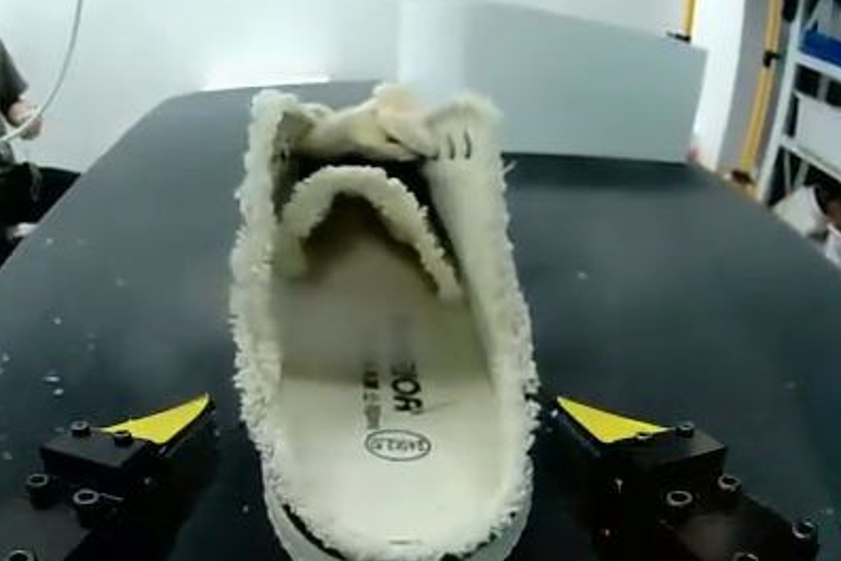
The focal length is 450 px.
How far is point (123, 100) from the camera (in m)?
1.335
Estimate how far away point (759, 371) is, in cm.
16.2
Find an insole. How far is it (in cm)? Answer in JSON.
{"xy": [388, 415], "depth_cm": 11.9}
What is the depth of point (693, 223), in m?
0.302
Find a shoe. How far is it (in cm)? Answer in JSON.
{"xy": [397, 214], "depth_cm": 14.5}
